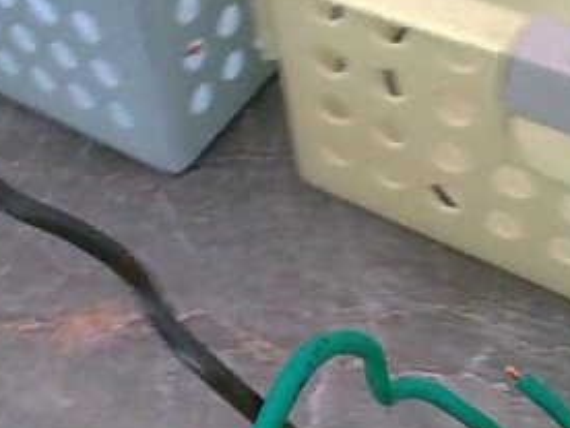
### At what distance from the camera does the yellow-green basket at (x=399, y=123) appear?
A) 8.3 cm B) 17.7 cm
B

### At what distance from the camera does the surface at (x=422, y=222) appear?
A) 13.1 cm B) 20.3 cm
B

### At what distance from the camera does the surface at (x=360, y=257) appear?
A) 34.0 cm B) 12.8 cm C) 20.9 cm D) 55.3 cm
C

### At what distance from the camera does the surface at (x=428, y=211) appear?
A) 40.0 cm B) 19.7 cm
B

### At what distance from the camera does the surface at (x=312, y=23) appear?
A) 24.2 cm B) 16.7 cm C) 35.1 cm
B

### At what distance from the camera does the surface at (x=58, y=350) appear?
A) 19.8 cm B) 31.2 cm
A

